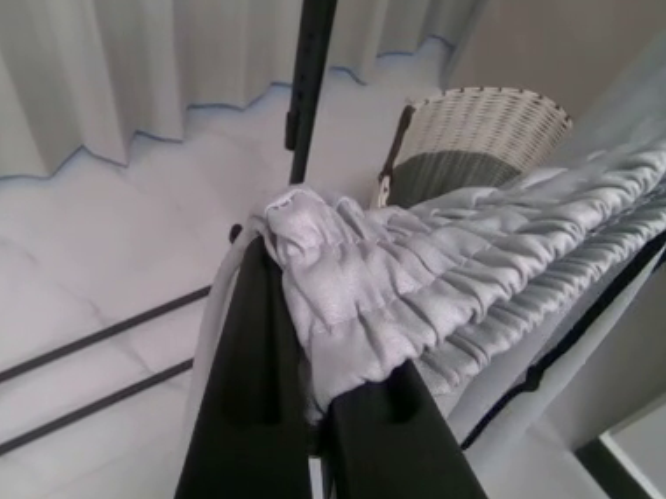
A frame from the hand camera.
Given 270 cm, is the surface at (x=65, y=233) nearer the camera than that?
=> Yes.
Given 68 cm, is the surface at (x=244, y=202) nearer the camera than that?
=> No.
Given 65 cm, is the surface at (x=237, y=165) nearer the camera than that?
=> No.
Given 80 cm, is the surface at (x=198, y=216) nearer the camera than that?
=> No.
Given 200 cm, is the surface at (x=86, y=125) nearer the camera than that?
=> Yes.
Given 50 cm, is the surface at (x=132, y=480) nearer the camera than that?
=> No.
